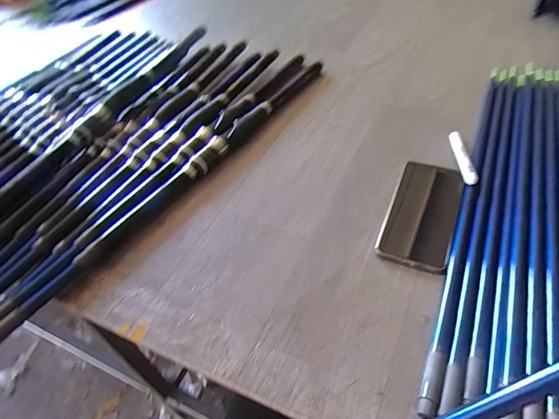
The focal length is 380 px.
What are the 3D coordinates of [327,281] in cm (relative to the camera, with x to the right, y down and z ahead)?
(5.2, 7.8, 40.1)

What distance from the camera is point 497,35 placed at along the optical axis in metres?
0.75

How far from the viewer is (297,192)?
499 mm

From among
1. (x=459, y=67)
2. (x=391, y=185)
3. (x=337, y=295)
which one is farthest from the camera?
(x=459, y=67)

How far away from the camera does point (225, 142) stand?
22.05 inches

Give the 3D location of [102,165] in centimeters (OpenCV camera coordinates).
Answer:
(-24.8, -6.1, 53.9)

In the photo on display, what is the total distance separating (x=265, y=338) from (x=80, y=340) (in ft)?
3.41

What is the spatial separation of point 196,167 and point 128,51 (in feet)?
1.41

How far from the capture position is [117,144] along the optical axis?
56.9 centimetres

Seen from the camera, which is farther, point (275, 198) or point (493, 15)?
point (493, 15)

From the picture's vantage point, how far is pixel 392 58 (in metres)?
0.72

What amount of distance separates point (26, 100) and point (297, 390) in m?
0.66

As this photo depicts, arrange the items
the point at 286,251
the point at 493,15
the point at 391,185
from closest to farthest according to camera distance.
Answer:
the point at 286,251
the point at 391,185
the point at 493,15

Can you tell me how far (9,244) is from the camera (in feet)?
1.48

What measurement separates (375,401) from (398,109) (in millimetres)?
459

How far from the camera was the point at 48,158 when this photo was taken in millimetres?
539

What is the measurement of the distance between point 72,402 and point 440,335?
1184 mm

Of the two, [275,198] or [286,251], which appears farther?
[275,198]

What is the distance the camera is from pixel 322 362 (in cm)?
34.0

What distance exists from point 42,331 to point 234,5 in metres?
0.99

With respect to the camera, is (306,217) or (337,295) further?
(306,217)

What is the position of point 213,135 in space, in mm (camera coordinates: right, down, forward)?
(-97, -108, 561)

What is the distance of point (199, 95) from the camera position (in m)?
0.65
